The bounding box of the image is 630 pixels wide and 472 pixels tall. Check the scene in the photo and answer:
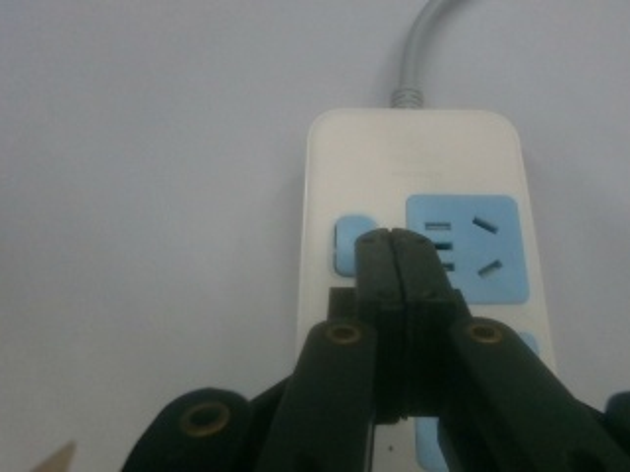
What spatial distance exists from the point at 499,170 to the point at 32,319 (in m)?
0.17

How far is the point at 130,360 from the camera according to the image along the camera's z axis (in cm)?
15.0

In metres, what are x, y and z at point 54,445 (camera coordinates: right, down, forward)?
(-0.082, 0.066, 0.142)

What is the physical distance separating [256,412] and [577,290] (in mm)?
135

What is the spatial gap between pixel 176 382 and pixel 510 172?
130 millimetres

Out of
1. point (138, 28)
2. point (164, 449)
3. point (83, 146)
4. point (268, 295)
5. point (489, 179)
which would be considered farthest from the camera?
point (138, 28)

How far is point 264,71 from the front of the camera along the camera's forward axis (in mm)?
191

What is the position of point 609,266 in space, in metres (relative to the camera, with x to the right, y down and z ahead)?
(0.110, 0.011, 0.151)

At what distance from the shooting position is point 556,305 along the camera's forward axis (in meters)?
0.15

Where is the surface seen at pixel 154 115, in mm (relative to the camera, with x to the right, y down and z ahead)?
(-67, -51, 186)

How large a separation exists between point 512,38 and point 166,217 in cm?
17.3

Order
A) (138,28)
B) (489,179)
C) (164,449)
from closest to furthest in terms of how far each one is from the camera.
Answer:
(164,449) < (489,179) < (138,28)

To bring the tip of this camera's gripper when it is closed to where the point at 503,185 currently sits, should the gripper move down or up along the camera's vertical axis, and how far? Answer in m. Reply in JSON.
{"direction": "up", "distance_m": 0.023}

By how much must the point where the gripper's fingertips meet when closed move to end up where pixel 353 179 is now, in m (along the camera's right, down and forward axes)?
(-0.006, -0.024, 0.026)

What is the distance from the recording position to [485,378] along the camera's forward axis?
5.9cm

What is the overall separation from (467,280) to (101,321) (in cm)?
12.4

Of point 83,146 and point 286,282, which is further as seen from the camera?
point 83,146

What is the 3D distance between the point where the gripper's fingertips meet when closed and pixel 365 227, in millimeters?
21

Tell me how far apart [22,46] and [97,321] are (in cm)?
13.6

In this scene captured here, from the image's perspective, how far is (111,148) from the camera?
18.1 centimetres

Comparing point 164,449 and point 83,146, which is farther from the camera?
point 83,146

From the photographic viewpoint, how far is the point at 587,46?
0.19 metres

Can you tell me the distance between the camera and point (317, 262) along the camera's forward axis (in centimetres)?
12.8

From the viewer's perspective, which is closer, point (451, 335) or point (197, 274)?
point (451, 335)

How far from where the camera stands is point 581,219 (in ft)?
0.52

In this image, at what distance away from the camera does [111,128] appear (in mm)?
184

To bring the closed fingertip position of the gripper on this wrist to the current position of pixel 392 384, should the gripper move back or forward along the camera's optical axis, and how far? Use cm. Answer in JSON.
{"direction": "back", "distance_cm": 3.3}
